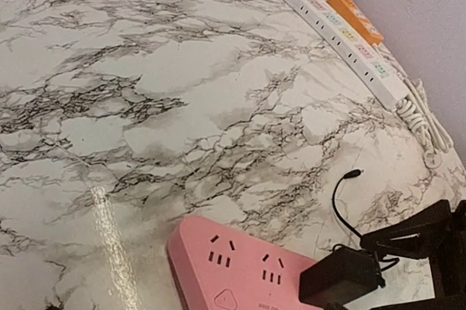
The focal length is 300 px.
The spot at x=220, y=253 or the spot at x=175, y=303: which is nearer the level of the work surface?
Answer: spot at x=175, y=303
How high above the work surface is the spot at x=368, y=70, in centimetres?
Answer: 2
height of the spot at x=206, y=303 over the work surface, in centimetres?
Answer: 4
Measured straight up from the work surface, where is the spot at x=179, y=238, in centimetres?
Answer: 3
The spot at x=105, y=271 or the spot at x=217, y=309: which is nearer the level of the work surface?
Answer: spot at x=105, y=271
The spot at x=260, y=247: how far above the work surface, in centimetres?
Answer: 3
